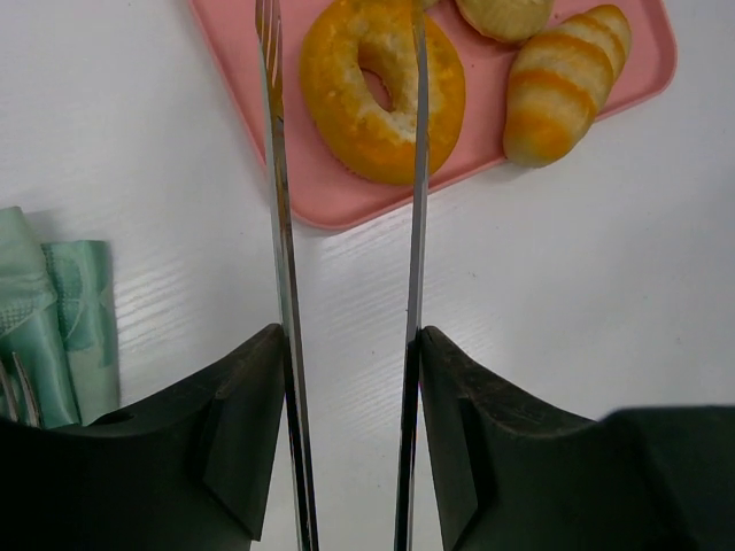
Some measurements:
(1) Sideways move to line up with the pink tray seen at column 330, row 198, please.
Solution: left by 1.6 centimetres
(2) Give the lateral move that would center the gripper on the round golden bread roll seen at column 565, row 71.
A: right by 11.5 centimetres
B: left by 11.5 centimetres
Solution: A
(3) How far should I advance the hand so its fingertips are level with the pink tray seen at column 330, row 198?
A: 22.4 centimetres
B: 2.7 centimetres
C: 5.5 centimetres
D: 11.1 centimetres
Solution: D
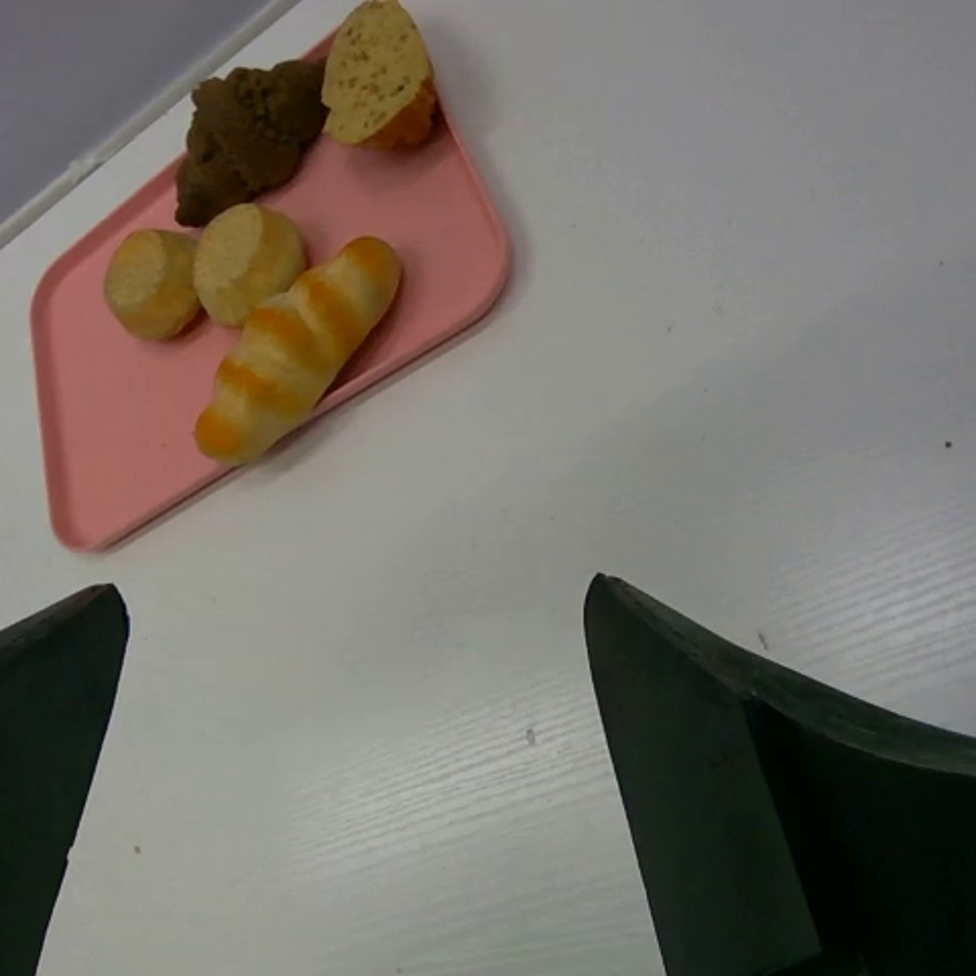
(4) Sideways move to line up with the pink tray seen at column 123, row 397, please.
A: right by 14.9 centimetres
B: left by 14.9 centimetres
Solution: B
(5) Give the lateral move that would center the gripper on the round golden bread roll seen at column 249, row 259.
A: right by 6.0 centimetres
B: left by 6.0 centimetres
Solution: B
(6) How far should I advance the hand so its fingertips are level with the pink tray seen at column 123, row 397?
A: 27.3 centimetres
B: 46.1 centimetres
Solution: A
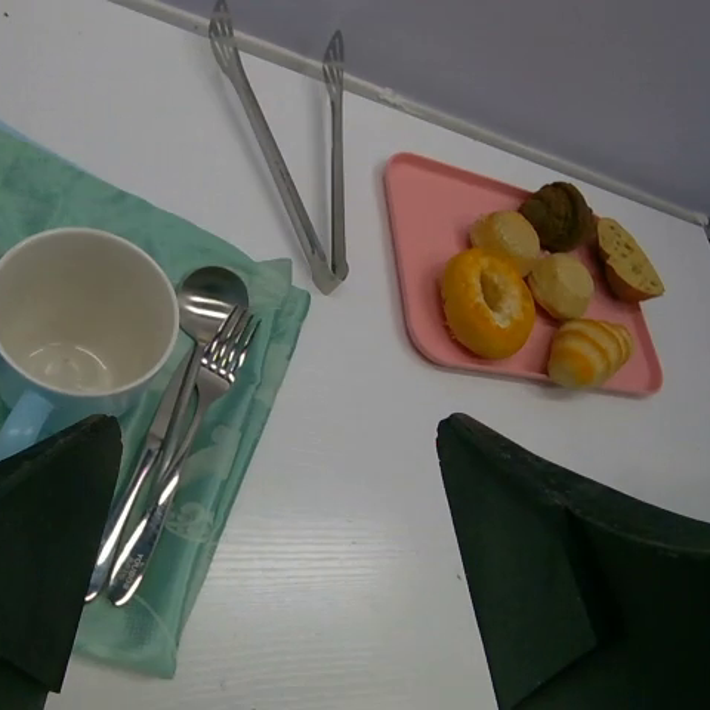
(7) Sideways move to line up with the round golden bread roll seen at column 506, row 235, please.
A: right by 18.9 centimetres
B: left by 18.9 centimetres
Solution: A
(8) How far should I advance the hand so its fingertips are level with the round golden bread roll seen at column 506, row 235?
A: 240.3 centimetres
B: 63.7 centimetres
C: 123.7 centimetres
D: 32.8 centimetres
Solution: D
